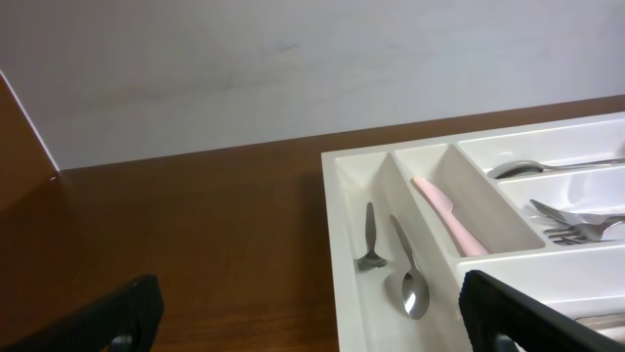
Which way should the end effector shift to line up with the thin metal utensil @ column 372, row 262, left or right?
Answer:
Right
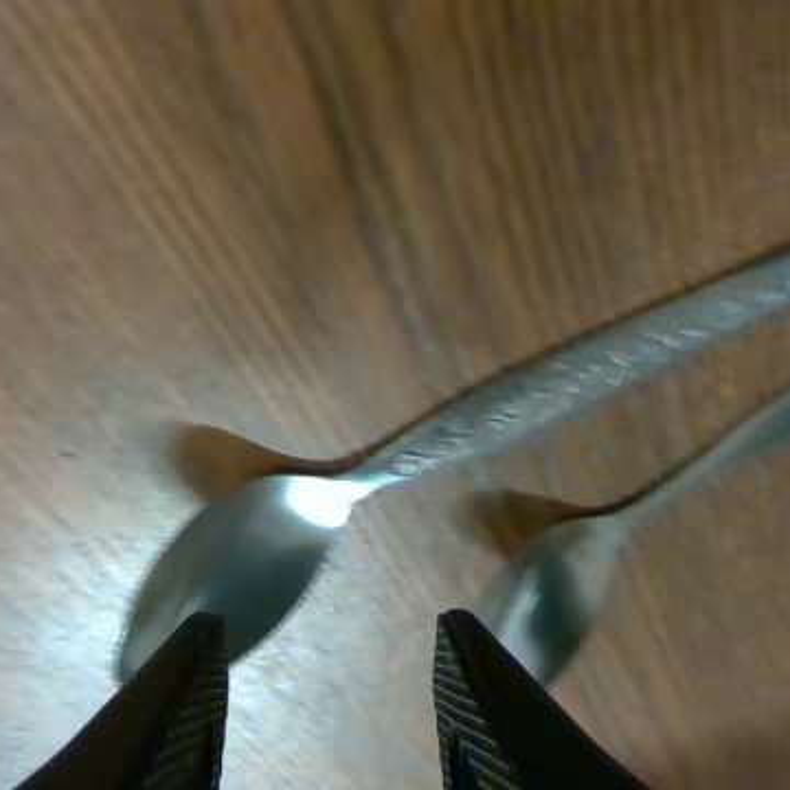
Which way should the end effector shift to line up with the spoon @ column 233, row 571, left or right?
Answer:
Left
